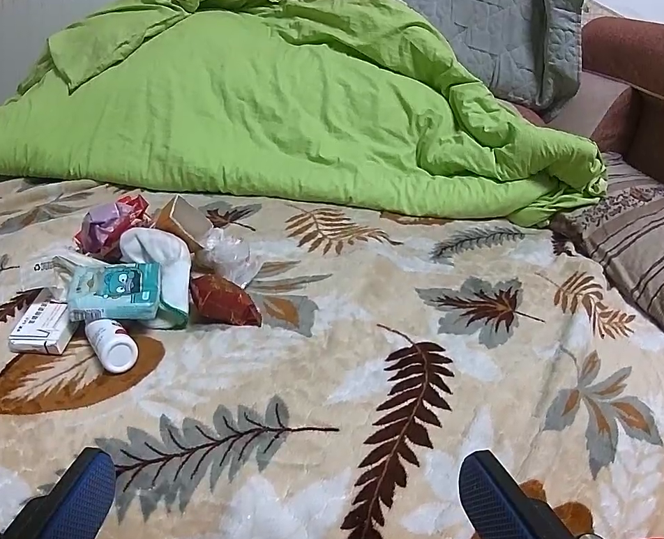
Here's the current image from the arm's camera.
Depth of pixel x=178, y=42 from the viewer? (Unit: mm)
About 698 millimeters from the camera.
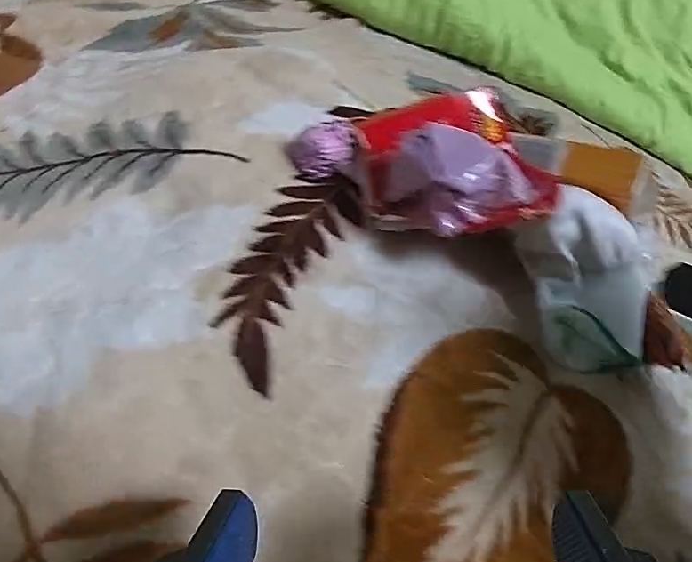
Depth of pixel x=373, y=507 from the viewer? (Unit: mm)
About 173 millimeters from the camera.
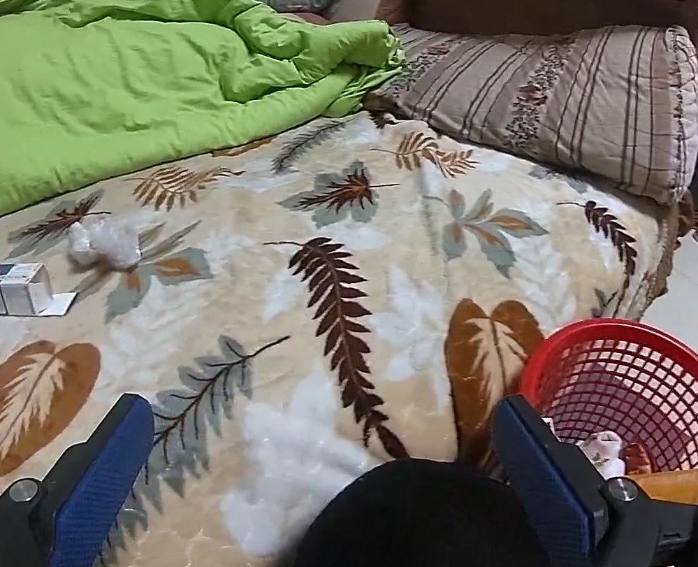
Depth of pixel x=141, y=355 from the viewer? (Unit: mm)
About 289 millimeters from the camera.
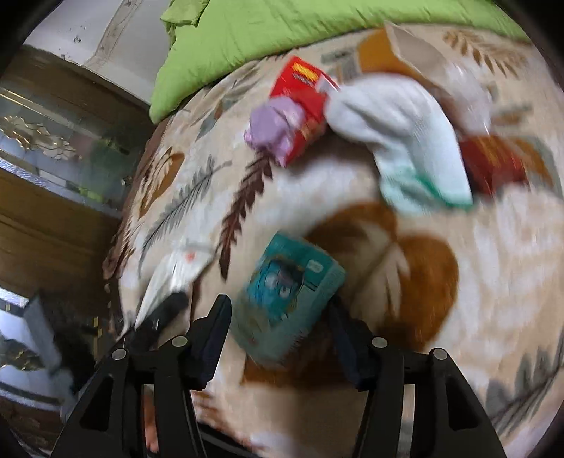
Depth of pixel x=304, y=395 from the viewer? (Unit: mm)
About 115 millimeters from the camera.
